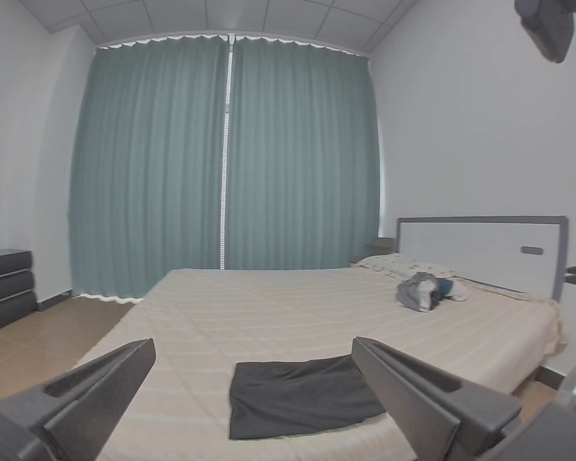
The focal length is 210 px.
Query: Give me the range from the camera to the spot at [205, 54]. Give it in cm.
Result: approx. 179 centimeters
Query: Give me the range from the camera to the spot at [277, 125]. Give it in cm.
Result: approx. 202 centimeters
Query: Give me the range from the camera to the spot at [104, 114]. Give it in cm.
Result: approx. 154 centimeters
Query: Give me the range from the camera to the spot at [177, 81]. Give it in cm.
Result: approx. 174 centimeters
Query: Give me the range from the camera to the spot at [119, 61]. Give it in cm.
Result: approx. 154 centimeters
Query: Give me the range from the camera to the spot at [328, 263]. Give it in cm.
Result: approx. 222 centimeters
